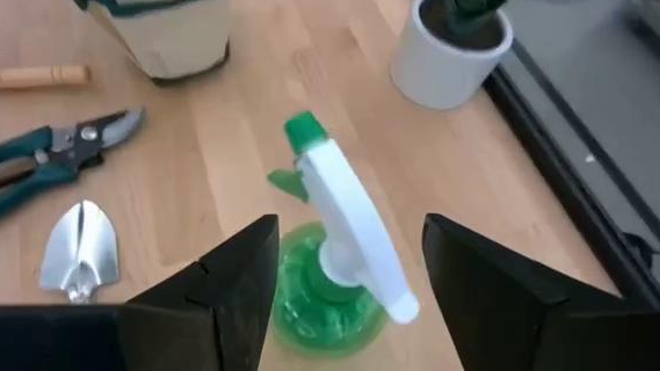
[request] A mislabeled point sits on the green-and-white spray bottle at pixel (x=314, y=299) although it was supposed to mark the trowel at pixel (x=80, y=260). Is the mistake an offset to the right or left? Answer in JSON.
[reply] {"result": "right"}
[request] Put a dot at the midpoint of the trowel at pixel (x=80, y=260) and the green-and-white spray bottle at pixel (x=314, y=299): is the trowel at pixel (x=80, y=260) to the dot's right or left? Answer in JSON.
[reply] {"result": "left"}
